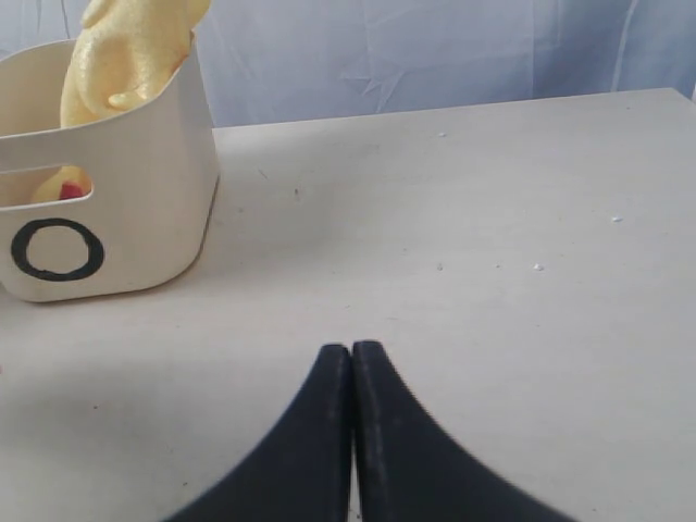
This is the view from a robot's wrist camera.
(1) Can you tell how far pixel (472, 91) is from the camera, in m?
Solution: 0.724
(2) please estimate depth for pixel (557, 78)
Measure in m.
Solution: 0.712
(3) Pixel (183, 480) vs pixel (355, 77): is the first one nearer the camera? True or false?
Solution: true
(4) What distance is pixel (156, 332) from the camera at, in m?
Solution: 0.370
